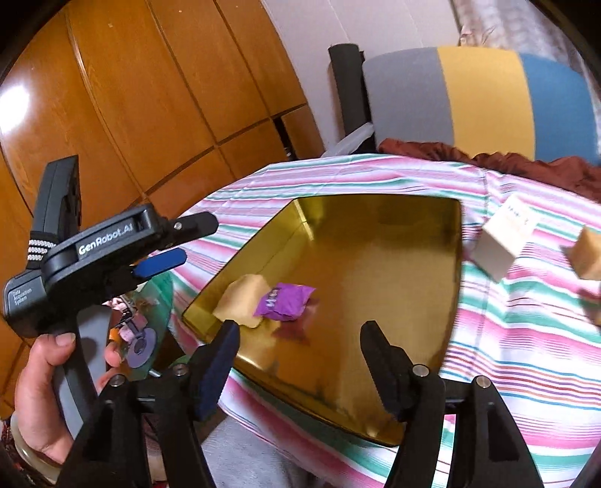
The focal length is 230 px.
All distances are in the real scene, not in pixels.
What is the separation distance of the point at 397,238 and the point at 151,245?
282 millimetres

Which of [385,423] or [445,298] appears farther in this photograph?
[445,298]

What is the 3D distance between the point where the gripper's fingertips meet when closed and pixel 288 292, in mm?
111

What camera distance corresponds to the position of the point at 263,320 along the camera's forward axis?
0.900 feet

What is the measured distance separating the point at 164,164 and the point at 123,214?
807 millimetres

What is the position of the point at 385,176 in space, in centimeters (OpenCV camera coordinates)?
(17.3, -17.2, 41.9)

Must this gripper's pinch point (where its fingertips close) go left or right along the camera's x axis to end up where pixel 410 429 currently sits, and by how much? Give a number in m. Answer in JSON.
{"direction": "right", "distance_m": 0.030}

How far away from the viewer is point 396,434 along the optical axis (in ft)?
0.43

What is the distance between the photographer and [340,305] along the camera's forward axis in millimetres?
251

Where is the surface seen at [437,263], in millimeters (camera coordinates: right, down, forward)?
(162, 1, 237)

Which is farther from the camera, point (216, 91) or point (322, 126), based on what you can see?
point (322, 126)

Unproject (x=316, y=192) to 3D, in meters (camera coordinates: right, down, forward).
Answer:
(0.037, -0.154, 0.488)

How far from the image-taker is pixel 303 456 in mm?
146

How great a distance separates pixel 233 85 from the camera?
2.671 feet

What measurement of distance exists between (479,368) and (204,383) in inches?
8.04

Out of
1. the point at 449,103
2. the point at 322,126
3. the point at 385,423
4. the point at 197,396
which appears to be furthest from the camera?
the point at 322,126

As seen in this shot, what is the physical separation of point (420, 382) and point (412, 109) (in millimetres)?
1031

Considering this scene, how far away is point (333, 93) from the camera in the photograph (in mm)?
1099

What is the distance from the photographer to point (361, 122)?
0.96 meters

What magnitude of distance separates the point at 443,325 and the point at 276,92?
4.338 ft

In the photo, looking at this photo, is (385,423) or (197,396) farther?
(385,423)

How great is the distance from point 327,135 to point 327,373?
151.0 cm

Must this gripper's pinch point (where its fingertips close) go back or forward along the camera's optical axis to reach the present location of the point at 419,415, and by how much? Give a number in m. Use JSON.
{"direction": "back", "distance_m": 0.079}

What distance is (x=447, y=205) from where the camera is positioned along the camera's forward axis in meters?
0.24

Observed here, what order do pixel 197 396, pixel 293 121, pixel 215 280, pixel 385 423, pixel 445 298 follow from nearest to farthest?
pixel 197 396, pixel 385 423, pixel 445 298, pixel 215 280, pixel 293 121

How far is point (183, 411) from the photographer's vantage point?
2.09 inches

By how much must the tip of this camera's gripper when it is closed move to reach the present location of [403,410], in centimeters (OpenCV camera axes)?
(3.3, 1.2, -7.0)
